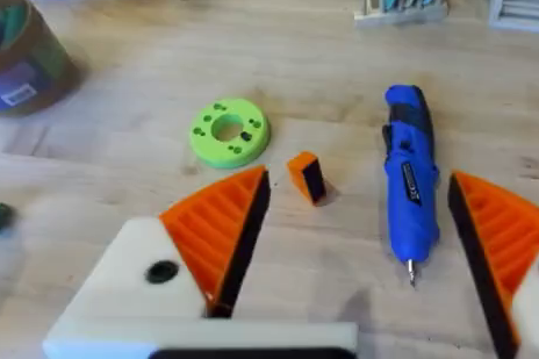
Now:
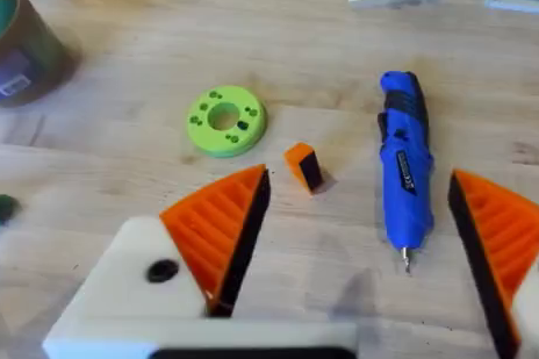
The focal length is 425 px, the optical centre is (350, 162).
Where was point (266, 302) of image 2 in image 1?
[265, 317]
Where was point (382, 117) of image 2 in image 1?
[387, 130]
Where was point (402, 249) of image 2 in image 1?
[407, 261]
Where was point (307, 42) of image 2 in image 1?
[312, 58]
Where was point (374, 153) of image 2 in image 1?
[378, 166]
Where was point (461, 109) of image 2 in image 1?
[467, 124]
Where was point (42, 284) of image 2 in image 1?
[34, 295]
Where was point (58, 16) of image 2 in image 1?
[69, 32]
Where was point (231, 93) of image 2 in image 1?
[236, 105]
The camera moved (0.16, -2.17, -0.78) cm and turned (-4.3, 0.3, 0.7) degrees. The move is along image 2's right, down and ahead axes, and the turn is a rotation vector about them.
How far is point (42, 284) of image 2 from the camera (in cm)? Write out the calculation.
Match in image 1: (34, 295)
Lens distortion: small
Corrected for the turn = (34, 295) rotated by (4.3, -0.3, -0.7) degrees = (39, 265)
Disparity in y = 265 - 284 = -19 px
Pixels from centre = 265 - 162 = 103 px
Depth = (focal length × move down - pixels from centre × move ahead) / disparity = (425 × (-2.17) - 103 × (-0.78)) / (-19) = (-922.25 - (-80.34)) / (-19) = -841.91 / (-19) = 44.3 cm
